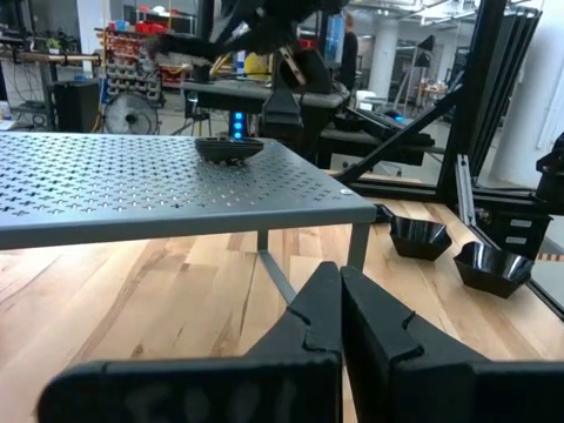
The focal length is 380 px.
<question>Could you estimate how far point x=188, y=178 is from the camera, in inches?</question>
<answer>~11 inches</answer>
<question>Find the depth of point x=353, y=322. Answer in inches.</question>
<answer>~3 inches</answer>
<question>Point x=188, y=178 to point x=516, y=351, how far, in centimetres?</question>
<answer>~36 centimetres</answer>
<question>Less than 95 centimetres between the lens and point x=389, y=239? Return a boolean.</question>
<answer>True</answer>
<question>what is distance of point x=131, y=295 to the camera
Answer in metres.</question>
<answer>~0.41 metres</answer>
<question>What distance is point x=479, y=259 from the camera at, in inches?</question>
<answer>~19 inches</answer>
